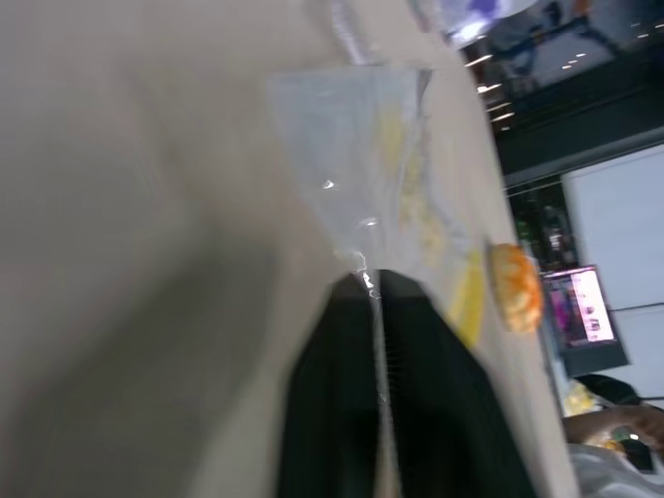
With the spot at pixel (121, 115) as zero, what's the depth of the spot at pixel (527, 266)?

33.1 cm.

Checking: how far is the spot at pixel (348, 315) from my camera right now?

7.5 cm.

If I'm looking through this camera, how far away is the spot at pixel (180, 112)?

9.2 cm.

What distance is there between the spot at pixel (527, 266) and the spot at pixel (176, 167)?

39.6 cm.

How much distance separates the camera from the spot at pixel (176, 167)?

8.7 cm.

Compute the depth of the spot at pixel (228, 324) in camera coordinates.

8.7 cm.

